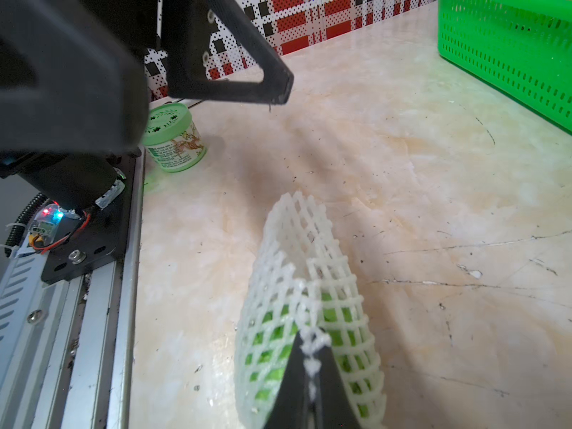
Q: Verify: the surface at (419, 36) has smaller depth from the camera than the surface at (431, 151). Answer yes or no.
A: No.
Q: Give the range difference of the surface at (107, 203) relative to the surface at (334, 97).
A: -6.8 centimetres.
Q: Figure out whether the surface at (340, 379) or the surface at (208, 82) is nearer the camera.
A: The surface at (340, 379).
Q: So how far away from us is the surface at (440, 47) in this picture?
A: 34.6 centimetres.
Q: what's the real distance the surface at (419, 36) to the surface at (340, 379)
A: 55.1 centimetres.
